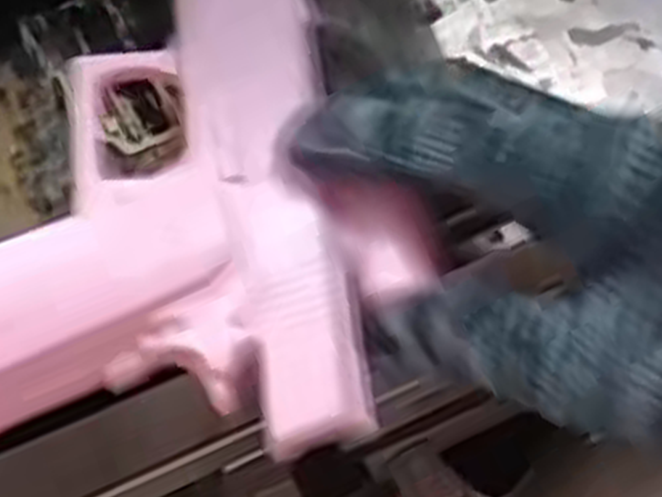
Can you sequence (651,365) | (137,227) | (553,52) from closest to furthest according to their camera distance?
(651,365), (137,227), (553,52)

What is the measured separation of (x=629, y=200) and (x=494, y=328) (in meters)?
0.044

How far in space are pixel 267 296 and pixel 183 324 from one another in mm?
21

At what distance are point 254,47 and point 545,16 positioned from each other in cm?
13.5

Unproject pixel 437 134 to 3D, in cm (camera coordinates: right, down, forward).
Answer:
(2.4, -2.6, 27.0)

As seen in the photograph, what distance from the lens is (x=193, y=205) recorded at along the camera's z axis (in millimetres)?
289

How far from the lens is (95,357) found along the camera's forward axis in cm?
27.4

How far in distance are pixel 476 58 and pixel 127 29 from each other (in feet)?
0.381

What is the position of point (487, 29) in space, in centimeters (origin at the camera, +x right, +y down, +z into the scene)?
(5.4, -7.5, 40.1)

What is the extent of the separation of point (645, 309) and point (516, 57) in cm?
15.3

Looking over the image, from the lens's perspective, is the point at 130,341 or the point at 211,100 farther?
the point at 211,100

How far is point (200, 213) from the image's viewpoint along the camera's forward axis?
28.8 centimetres

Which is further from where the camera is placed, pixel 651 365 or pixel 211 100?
pixel 211 100

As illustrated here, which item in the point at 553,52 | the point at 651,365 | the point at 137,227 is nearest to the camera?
the point at 651,365

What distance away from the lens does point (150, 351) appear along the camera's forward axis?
0.909ft

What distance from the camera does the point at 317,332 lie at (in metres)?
0.280

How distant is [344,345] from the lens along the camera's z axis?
0.924 feet

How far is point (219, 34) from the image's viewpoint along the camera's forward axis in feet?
1.036

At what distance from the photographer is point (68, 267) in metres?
0.278

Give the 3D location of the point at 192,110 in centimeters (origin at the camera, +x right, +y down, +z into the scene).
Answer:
(-3.6, -3.6, 30.3)

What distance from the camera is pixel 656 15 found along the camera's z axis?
1.341ft

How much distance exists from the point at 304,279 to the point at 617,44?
0.173 meters

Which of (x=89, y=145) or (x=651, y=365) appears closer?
(x=651, y=365)
